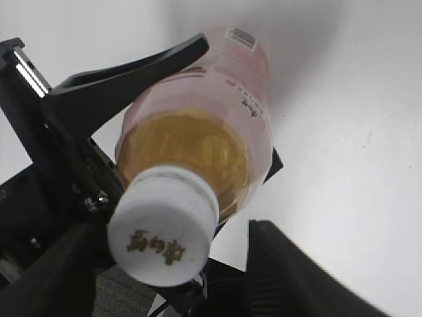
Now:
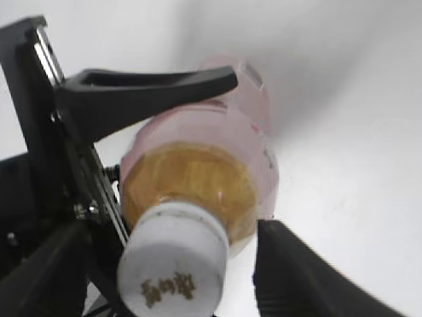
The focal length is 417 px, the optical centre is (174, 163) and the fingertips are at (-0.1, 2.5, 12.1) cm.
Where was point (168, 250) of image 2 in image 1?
[148, 210]
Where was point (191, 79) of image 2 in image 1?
[166, 54]
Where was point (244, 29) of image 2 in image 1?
out of view
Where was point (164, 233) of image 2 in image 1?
[143, 195]
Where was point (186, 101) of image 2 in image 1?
[163, 75]
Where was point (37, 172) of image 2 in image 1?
[44, 178]
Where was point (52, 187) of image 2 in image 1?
[61, 188]
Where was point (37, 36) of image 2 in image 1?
[16, 57]
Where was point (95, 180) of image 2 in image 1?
[105, 175]
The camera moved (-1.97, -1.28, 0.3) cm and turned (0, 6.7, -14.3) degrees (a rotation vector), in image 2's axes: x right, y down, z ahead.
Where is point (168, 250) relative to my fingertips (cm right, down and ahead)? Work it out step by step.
In image 1: (148, 210)
Lens distortion: small
Corrected for the turn = (148, 210) rotated by (0, -6.7, 14.3) degrees = (88, 197)
Disparity in x = 88 - 168 = -80 px
Pixels from centre = 88 - 174 = -86 px
Depth = (focal length * move right - pixels from centre * move ahead) / disparity = (417 * (-1.97) - (-86) * 0.3) / (-80) = (-821.49 - (-25.8)) / (-80) = -795.69 / (-80) = 9.9 cm
Right of the camera = (x - centre x) * depth / focal length = (168 - 174) * 9.9 / 417 = -0.1 cm
Down from the camera = (y - centre y) * depth / focal length = (250 - 163) * 9.9 / 417 = 2.1 cm
Offset = (right, down, depth) - fingertips = (-0.1, 2.1, 9.9) - (-0.1, 2.5, 12.1) = (0.0, -0.4, -2.2) cm
Between the fingers? maybe
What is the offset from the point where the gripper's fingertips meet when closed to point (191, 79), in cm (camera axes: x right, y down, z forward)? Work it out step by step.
In image 1: (166, 54)
Lens distortion: small
Corrected for the turn = (166, 54) rotated by (0, -6.7, 14.3) degrees = (145, 49)
Disparity in x = 145 - 191 = -46 px
Pixels from centre = 145 - 174 = -29 px
Depth = (focal length * move right - pixels from centre * move ahead) / disparity = (417 * (-1.97) - (-29) * 0.3) / (-46) = (-821.49 - (-8.7)) / (-46) = -812.79 / (-46) = 17.7 cm
Right of the camera = (x - centre x) * depth / focal length = (191 - 174) * 17.7 / 417 = 0.7 cm
Down from the camera = (y - centre y) * depth / focal length = (79 - 163) * 17.7 / 417 = -3.6 cm
Offset = (right, down, depth) - fingertips = (0.7, -3.6, 17.7) - (-0.1, 2.5, 12.1) = (0.8, -6.1, 5.6) cm
Between the fingers? no
